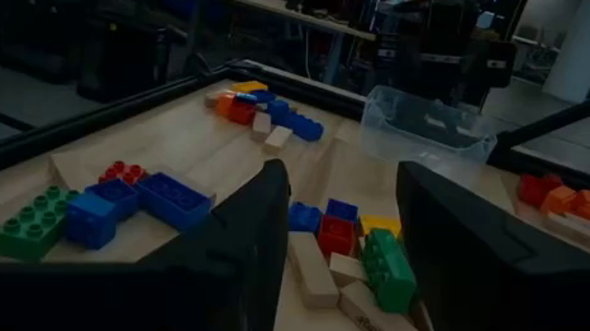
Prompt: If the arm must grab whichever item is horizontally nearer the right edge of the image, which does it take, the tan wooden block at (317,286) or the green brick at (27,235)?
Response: the tan wooden block

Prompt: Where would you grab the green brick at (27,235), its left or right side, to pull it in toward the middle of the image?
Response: right

